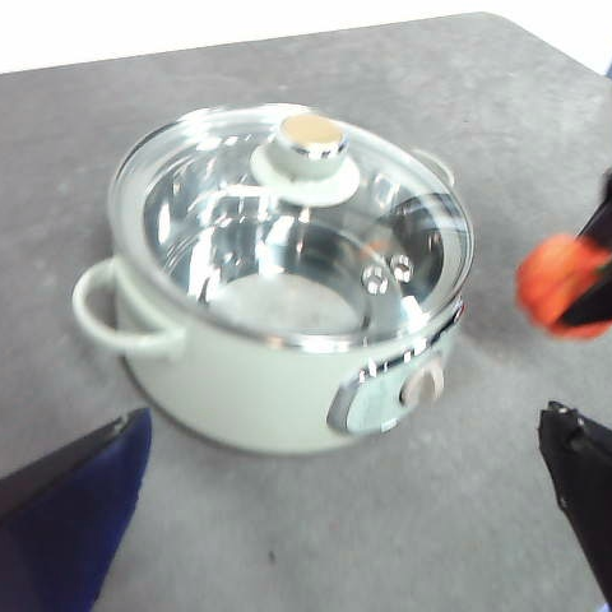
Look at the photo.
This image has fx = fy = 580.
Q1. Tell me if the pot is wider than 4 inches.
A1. yes

